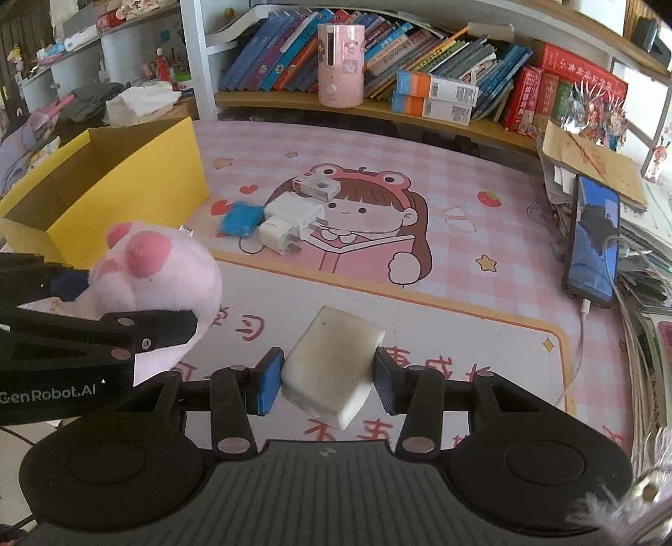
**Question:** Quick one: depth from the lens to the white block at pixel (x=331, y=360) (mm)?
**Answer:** ~135 mm

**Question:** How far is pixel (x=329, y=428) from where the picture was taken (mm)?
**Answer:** ~207 mm

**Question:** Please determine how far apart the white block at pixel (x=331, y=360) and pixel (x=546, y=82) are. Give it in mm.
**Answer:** ~667 mm

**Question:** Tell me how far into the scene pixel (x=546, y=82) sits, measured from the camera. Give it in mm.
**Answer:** ~410 mm

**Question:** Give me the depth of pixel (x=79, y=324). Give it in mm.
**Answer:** ~85 mm

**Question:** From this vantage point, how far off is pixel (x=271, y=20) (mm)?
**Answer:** ~479 mm

